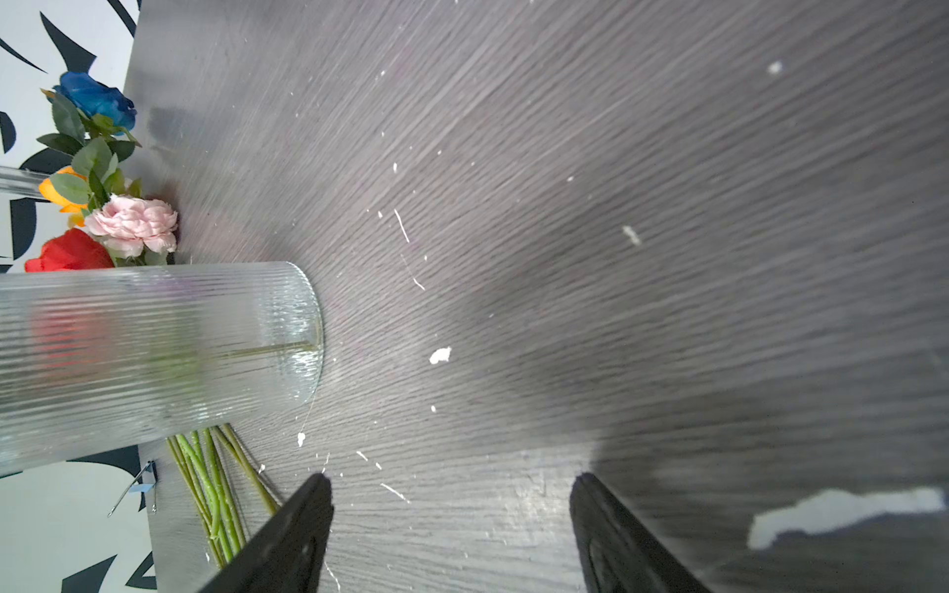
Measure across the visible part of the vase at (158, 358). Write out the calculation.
Actual size ~ 7.5 cm
Opposite edges: (154, 267), (163, 438)
Apparent size = sqrt((163 - 154)**2 + (438 - 267)**2) = 171 px
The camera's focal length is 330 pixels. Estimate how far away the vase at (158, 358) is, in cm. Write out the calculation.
Distance from the camera = focal length * actual size / apparent size = 330 * 7.5 / 171 = 14.5 cm
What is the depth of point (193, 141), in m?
0.31
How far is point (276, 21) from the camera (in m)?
0.21
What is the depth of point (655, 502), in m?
0.09
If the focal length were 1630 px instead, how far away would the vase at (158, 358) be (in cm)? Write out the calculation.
Distance from the camera = focal length * actual size / apparent size = 1630 * 7.5 / 171 = 71.5 cm
